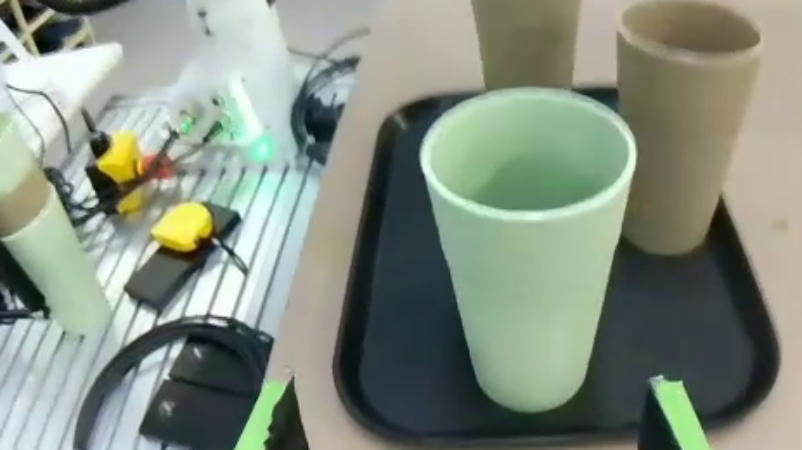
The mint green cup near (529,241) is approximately 7cm in width.
